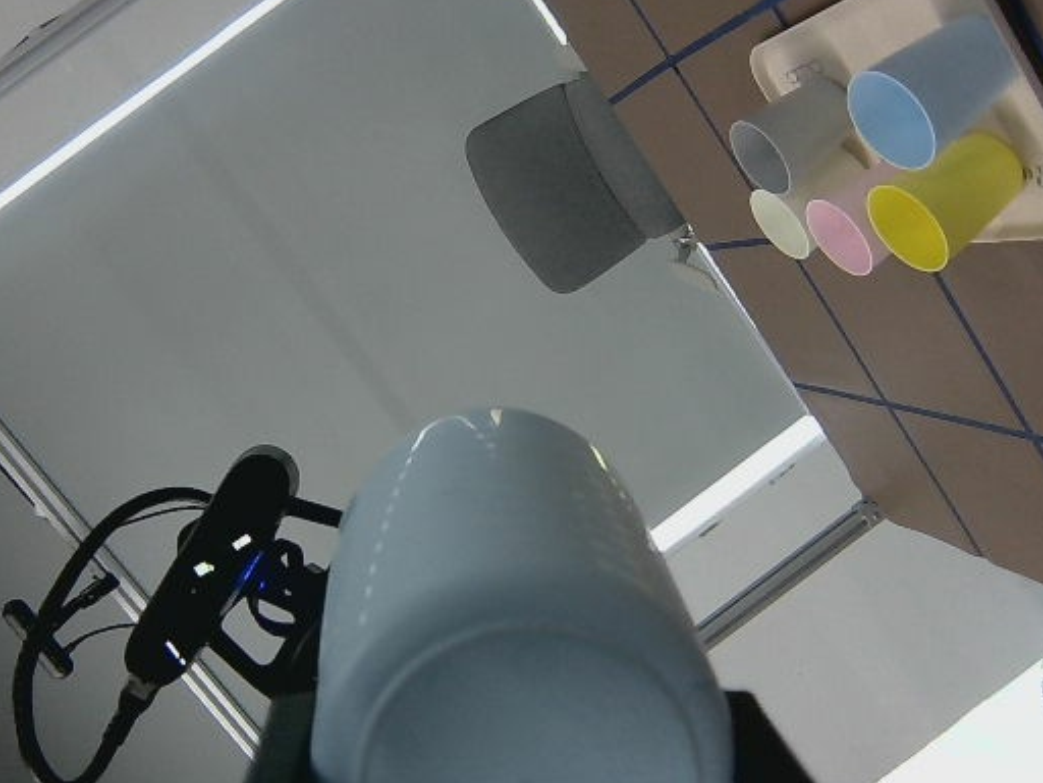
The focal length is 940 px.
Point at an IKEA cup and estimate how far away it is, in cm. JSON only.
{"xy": [785, 143], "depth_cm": 77.7}
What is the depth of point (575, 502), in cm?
15.0
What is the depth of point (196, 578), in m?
0.373
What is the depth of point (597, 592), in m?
0.128
